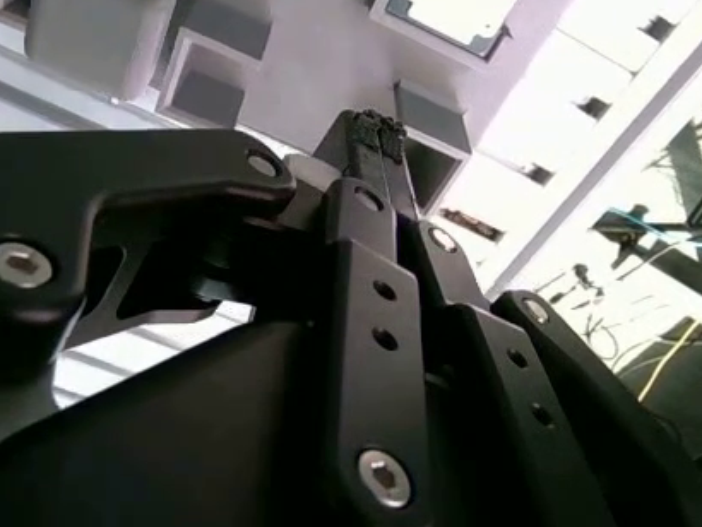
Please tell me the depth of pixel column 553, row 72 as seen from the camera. about 31.3 centimetres
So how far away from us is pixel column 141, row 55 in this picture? about 15.9 centimetres
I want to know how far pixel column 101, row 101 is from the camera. about 32.0 centimetres
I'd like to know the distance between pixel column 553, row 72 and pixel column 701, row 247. about 120.3 centimetres
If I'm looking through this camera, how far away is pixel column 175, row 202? about 10.1 centimetres
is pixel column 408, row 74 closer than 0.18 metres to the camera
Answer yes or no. no
